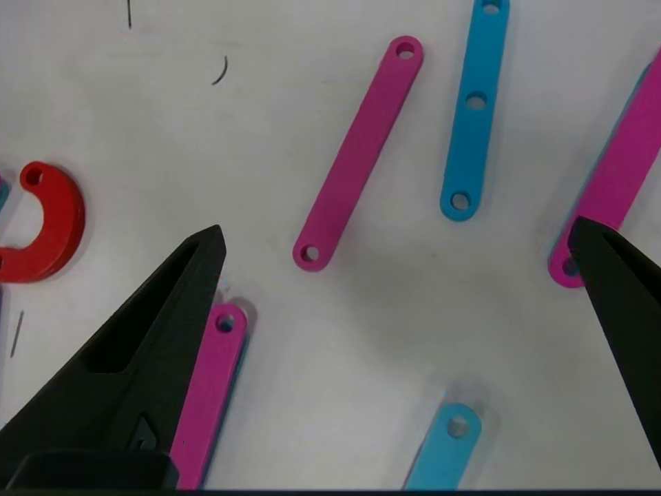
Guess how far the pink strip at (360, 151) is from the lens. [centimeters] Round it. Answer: Maybe 22 cm.
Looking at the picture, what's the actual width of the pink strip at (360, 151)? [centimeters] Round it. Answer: The pink strip at (360, 151): about 2 cm.
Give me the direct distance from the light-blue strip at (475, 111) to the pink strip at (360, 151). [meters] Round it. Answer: roughly 0.06 m
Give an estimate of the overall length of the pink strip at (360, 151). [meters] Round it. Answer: I'd say 0.13 m.
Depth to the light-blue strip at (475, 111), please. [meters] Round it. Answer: About 0.22 m from the camera.
